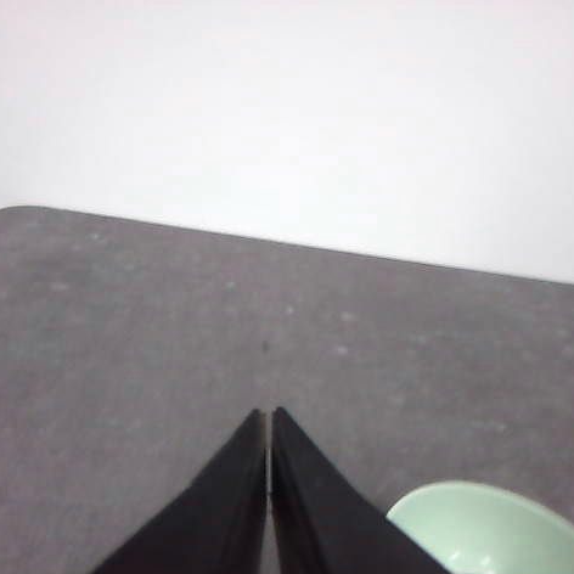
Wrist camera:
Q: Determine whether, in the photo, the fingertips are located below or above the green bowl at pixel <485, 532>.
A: above
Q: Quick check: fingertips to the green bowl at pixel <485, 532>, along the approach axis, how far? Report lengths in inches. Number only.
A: 6.0
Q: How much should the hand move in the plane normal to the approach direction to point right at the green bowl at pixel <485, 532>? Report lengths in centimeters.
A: right: 12.7, then down: 17.7
